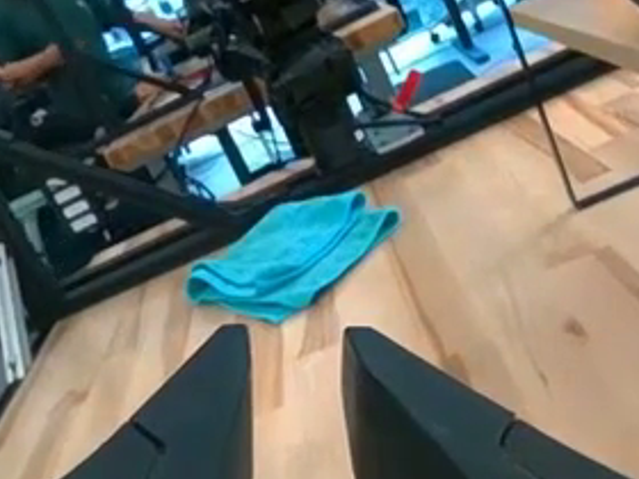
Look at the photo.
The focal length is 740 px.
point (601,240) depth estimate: 48.2 cm
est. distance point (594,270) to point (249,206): 41.7 cm
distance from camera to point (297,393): 47.1 cm
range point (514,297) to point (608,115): 26.2 cm
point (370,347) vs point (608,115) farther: point (608,115)
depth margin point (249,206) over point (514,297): 32.8 cm
